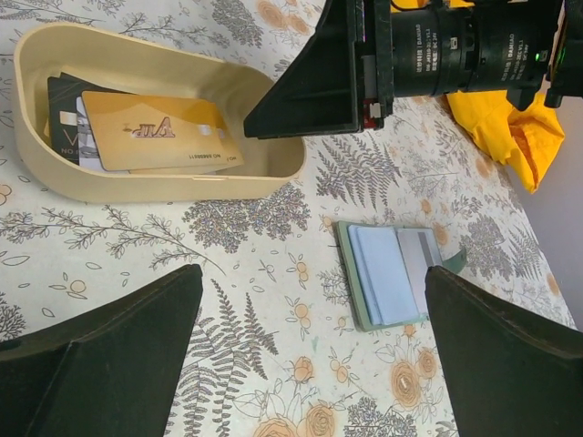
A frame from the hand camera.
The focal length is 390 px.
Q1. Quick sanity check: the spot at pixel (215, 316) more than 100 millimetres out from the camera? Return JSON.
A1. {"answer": true}

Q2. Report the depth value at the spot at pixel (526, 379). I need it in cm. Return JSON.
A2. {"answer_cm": 7.5}

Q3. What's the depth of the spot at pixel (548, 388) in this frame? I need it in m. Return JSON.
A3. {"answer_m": 0.067}

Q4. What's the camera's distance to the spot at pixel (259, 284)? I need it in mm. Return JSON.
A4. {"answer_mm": 295}

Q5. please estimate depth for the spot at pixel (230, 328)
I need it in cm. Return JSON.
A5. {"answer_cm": 26.9}

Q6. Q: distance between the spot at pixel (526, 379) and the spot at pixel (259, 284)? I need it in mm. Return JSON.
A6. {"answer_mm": 232}

